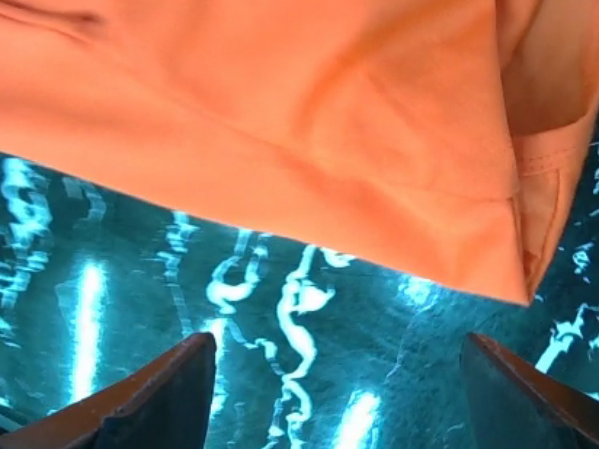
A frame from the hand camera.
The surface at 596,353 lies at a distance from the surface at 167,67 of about 9 inches.
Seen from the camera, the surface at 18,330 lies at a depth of 15 inches.
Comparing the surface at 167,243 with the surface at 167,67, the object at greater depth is the surface at 167,243.
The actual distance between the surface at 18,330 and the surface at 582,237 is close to 13 inches.
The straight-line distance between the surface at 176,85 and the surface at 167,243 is 4 inches.
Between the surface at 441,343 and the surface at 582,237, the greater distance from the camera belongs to the surface at 441,343.
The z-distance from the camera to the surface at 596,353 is 9 inches.
